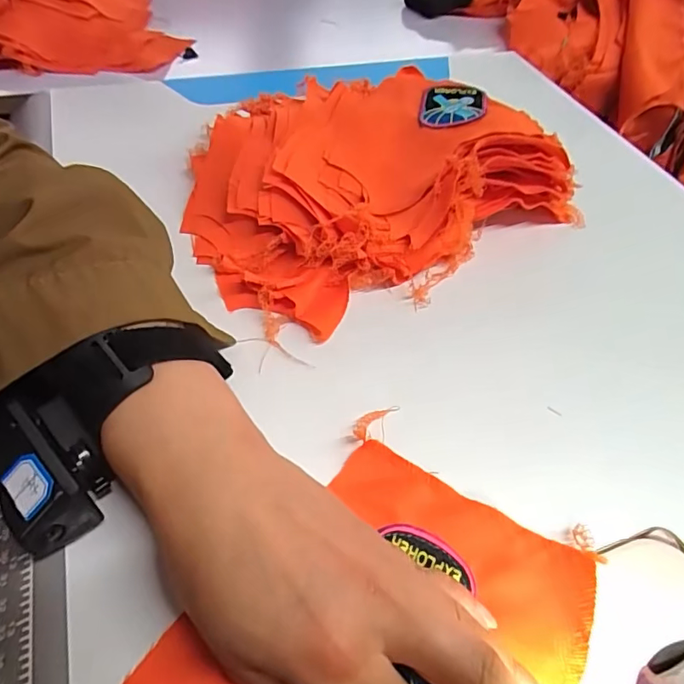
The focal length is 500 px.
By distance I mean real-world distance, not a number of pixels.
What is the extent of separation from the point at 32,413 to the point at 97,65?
41.1 centimetres

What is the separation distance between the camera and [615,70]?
622mm

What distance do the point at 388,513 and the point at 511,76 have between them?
1.715 ft

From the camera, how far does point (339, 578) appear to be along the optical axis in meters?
0.173

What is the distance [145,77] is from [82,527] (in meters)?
0.428

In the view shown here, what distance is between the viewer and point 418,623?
172 millimetres

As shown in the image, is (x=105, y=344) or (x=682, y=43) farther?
(x=682, y=43)

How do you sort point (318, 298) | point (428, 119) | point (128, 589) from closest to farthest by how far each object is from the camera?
point (128, 589) < point (318, 298) < point (428, 119)

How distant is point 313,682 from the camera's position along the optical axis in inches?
6.28

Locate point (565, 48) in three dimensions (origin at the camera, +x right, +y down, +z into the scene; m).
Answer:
(0.274, -0.362, 0.611)

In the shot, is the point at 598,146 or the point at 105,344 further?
the point at 598,146

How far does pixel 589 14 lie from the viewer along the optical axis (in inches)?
24.74

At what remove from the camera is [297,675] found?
0.528ft

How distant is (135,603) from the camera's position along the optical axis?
0.210 metres

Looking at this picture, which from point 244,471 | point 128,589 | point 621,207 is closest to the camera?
point 244,471

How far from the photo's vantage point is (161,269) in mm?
253

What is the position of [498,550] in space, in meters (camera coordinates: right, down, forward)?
(0.070, 0.093, 0.230)

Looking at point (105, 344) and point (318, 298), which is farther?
point (318, 298)

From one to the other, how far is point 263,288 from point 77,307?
11.3 cm

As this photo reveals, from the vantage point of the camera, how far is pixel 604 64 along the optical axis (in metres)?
0.615

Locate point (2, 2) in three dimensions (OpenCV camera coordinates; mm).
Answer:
(-321, -321, 460)

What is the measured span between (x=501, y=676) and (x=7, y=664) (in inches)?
7.23

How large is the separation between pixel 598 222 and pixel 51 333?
463 millimetres
